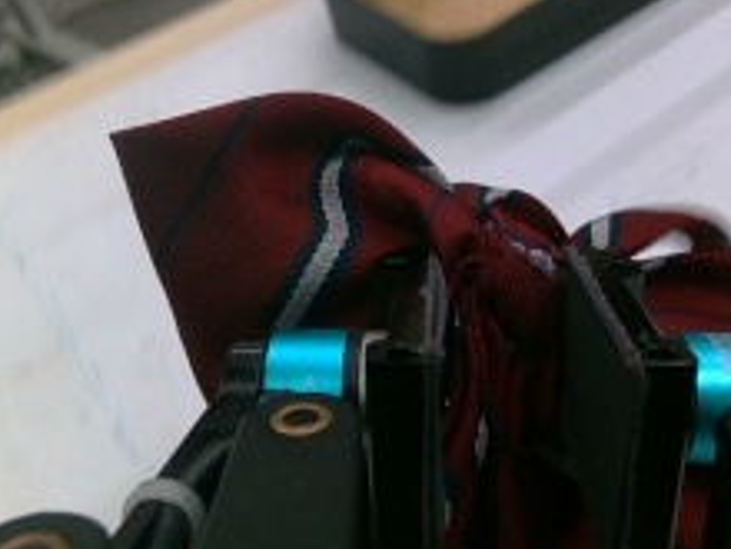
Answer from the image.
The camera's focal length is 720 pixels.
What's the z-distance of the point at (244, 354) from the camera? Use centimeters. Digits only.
8.7

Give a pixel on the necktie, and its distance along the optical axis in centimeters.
(277, 214), 11.0 centimetres

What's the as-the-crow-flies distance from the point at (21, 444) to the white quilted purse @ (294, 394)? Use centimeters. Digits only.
not in frame

